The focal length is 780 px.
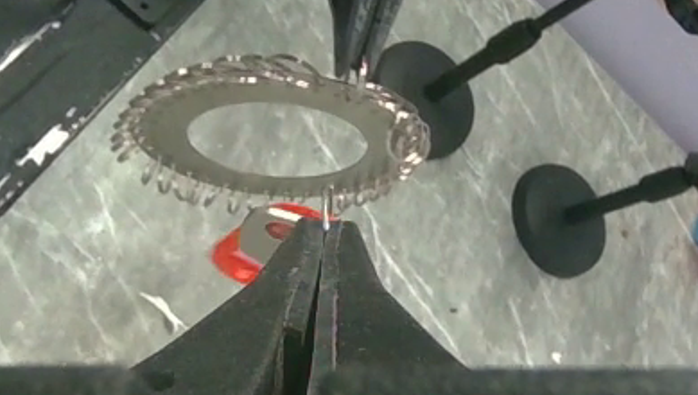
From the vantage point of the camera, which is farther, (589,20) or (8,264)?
(589,20)

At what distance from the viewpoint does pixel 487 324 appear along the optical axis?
67.7cm

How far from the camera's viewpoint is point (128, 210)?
0.539 metres

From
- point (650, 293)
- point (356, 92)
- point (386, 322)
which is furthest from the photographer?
point (650, 293)

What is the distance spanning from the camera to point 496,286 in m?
0.693

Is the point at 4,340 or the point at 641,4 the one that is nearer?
the point at 4,340

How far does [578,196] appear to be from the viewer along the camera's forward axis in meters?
0.755

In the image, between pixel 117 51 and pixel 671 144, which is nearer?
pixel 117 51

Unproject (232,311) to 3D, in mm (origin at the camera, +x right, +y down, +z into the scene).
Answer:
(-15, 14, 100)

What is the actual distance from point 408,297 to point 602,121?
33.7 cm

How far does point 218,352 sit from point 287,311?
0.016 meters

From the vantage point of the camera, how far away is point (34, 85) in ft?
1.725

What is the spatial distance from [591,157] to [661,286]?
151mm

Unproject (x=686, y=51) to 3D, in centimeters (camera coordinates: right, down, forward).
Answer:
(37.0, -16.0, 83.9)

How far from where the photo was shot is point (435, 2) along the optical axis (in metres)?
0.749

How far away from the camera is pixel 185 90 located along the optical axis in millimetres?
340

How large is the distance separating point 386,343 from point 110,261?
0.467 metres

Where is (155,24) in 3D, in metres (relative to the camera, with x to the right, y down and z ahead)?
(-0.146, -0.130, 0.580)

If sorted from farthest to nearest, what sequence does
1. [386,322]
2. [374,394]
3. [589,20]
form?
[589,20], [386,322], [374,394]

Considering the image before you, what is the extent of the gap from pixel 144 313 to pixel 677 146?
646mm

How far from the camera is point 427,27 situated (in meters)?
0.736

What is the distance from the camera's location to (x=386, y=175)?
38.1 centimetres

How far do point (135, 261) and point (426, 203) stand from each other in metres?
0.259
